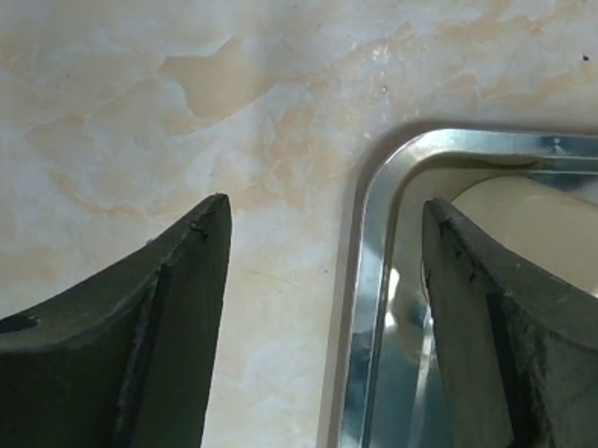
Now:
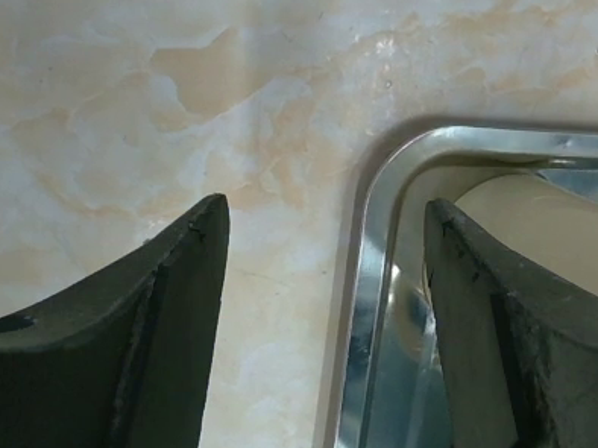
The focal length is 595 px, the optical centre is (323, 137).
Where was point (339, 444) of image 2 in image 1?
[342, 443]
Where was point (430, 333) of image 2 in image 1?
[428, 332]
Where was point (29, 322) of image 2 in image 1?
on the gripper
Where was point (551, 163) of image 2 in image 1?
[543, 165]
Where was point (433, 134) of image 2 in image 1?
[427, 136]
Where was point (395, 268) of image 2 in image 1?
[393, 267]
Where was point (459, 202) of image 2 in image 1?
[456, 202]
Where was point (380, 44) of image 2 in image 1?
[375, 52]
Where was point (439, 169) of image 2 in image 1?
[435, 170]
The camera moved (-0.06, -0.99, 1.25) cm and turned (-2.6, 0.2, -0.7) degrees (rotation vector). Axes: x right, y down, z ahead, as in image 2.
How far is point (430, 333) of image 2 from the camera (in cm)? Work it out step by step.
In image 1: (428, 332)
Lens distortion: small
Corrected for the turn = (428, 332) rotated by (2.6, -0.2, 0.7) degrees = (422, 304)
Disparity in y = 304 - 333 = -29 px
Pixels from centre = 304 - 137 = 167 px
Depth = (focal length * move down - pixels from centre * move ahead) / disparity = (595 * (-0.99) - 167 * 1.25) / (-29) = (-589.05 - 208.75) / (-29) = -797.8 / (-29) = 27.5 cm
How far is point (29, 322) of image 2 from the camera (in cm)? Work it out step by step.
In image 1: it moves with the camera, so can't triangulate
Depth ~ 7.5 cm
